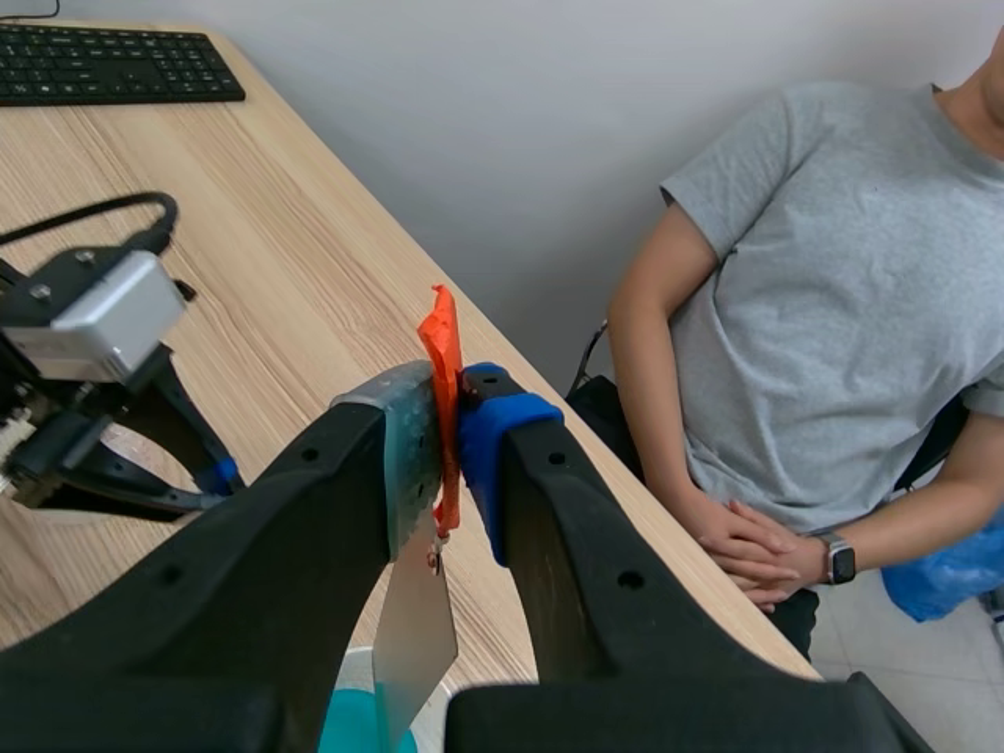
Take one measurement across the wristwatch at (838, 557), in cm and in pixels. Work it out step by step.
Physical size ≈ 6.0 cm
Edge pixels: (832, 533), (846, 583)
Apparent size = √((846 - 832)² + (583 - 533)²) = 52 px
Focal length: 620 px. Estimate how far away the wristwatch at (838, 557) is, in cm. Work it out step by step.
Distance from the camera = focal length · physical size / apparent size = 620 · 6.0 / 52 = 71.5 cm
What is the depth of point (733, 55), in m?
0.791
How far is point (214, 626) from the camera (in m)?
0.062
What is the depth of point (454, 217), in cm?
97.4
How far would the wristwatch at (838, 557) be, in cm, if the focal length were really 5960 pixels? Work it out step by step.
Distance from the camera = focal length · physical size / apparent size = 5960 · 6.0 / 52 = 687.7 cm
